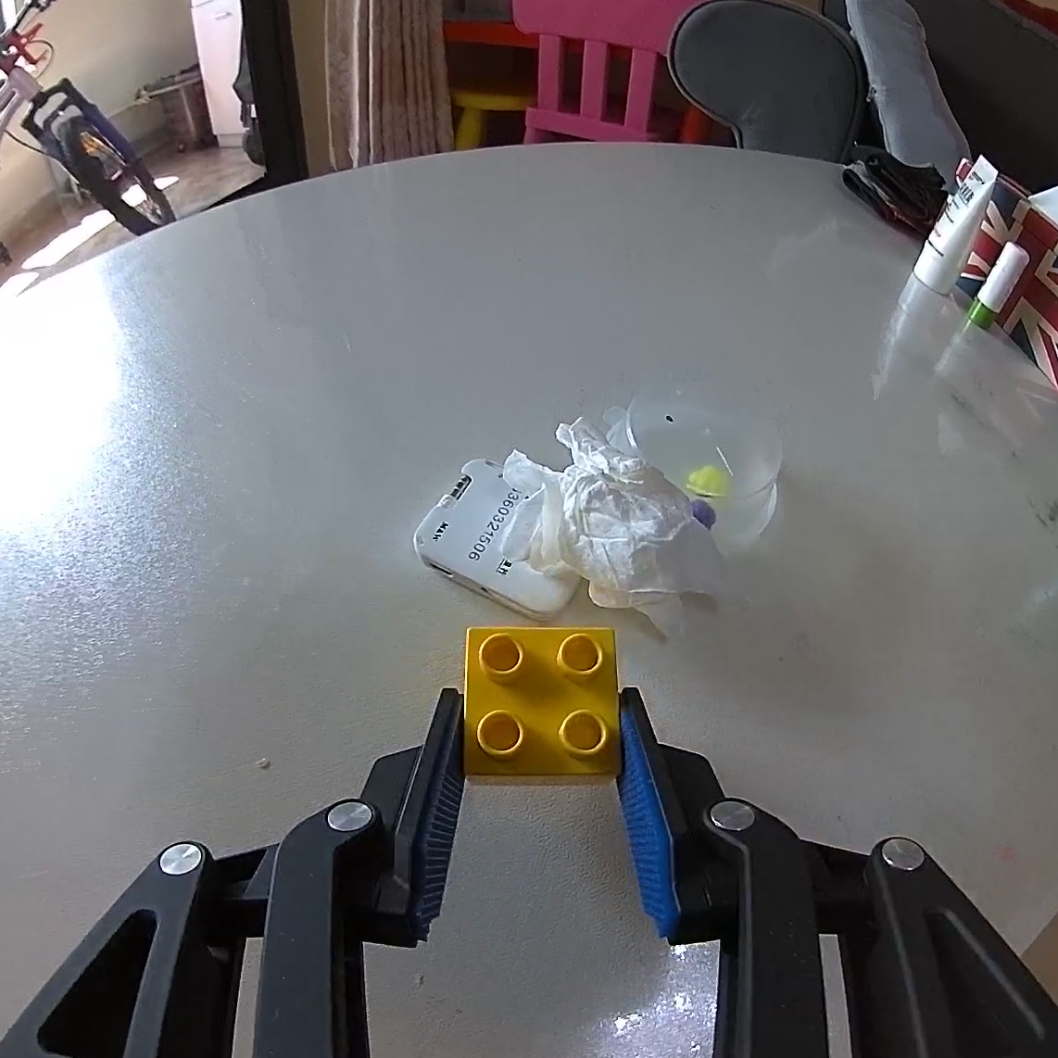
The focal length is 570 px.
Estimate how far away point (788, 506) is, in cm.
18.3
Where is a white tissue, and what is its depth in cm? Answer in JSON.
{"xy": [607, 521], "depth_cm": 13.6}
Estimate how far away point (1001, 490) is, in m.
0.20
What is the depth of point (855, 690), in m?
0.15
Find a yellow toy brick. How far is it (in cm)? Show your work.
Position in the image: (540, 687)
Endpoints: (464, 701), (617, 701)
Span in the image = 617 - 464 = 153 px
True span ~ 3.1 cm
Depth = focal length * true span / span in the image = 570 * 3.1 / 153 = 11.5 cm
